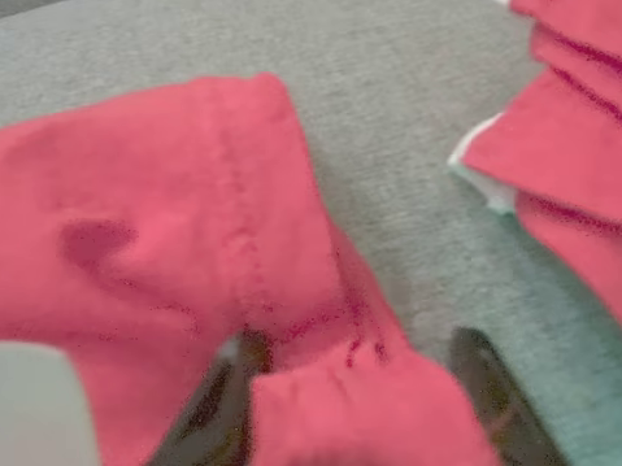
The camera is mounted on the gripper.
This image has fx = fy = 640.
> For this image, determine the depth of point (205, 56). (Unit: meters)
0.177 m
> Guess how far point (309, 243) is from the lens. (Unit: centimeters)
10.7 cm
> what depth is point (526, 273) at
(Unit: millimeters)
108 mm
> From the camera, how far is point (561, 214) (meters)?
0.090 m
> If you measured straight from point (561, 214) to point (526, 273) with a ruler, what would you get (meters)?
0.020 m
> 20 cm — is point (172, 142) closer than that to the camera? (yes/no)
yes
